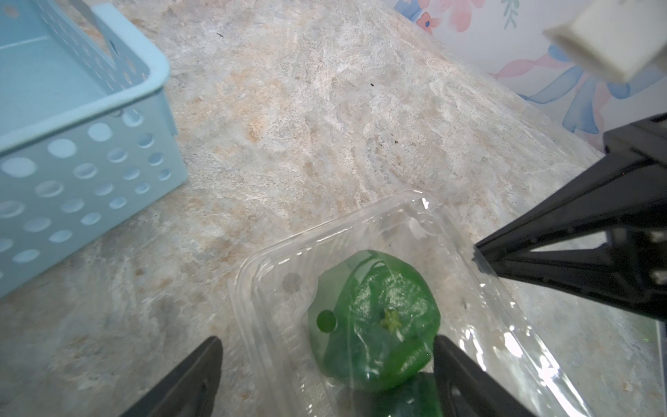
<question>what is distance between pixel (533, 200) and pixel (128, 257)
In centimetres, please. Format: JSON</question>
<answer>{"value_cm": 40.0}</answer>
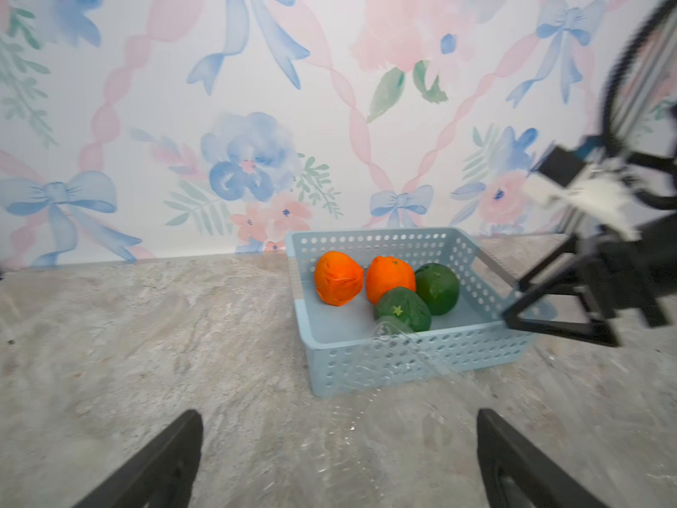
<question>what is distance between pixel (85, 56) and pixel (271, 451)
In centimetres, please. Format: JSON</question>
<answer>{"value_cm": 48.0}</answer>
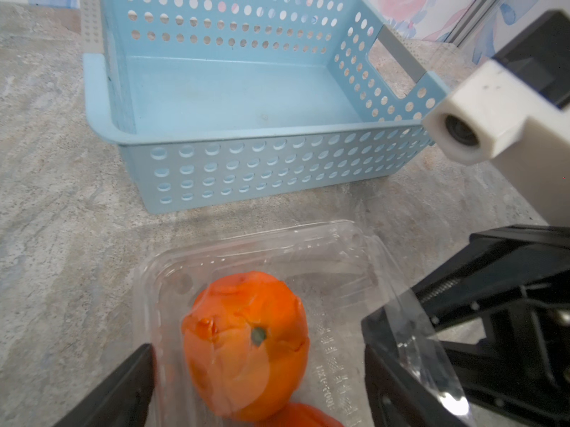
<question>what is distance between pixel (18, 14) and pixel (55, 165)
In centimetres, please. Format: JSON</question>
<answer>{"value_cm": 20.1}</answer>
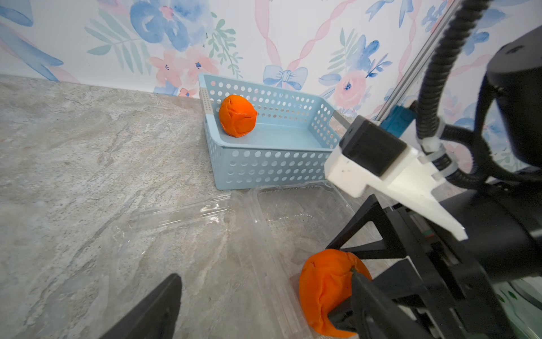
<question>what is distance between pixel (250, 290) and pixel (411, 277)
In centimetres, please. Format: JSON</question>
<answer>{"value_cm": 14.7}</answer>
